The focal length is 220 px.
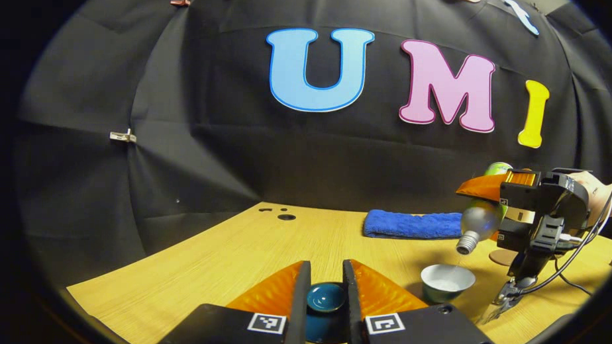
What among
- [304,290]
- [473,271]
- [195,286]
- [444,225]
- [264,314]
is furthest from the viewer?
[444,225]

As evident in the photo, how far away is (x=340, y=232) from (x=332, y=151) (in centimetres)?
27.1

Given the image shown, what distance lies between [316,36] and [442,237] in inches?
29.58

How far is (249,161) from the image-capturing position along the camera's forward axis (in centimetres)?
67.7

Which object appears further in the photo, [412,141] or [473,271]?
[412,141]

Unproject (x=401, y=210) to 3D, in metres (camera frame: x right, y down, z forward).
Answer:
(0.316, 0.149, 0.644)

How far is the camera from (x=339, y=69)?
546 millimetres

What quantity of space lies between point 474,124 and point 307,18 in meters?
0.68

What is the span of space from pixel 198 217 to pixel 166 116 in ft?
1.32

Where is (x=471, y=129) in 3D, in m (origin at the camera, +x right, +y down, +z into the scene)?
(0.535, -0.154, 0.513)

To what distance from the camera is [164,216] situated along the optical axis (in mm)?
570

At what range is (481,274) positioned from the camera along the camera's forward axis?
0.24 m

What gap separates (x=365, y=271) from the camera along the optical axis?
0.394ft

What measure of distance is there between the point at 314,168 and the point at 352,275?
546 millimetres

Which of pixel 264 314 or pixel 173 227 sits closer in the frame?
pixel 264 314

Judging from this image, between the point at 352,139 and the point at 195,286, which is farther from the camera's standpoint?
the point at 352,139

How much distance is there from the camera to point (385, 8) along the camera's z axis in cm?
46.4

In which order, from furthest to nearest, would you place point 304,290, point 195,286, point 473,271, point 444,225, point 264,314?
point 444,225 → point 473,271 → point 195,286 → point 304,290 → point 264,314

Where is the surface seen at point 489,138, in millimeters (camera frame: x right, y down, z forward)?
(621, -124, 506)

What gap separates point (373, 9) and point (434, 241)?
830mm

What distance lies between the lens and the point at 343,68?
1.784 feet

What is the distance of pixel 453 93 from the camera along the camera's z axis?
498 millimetres

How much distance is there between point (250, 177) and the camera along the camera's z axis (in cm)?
70.1
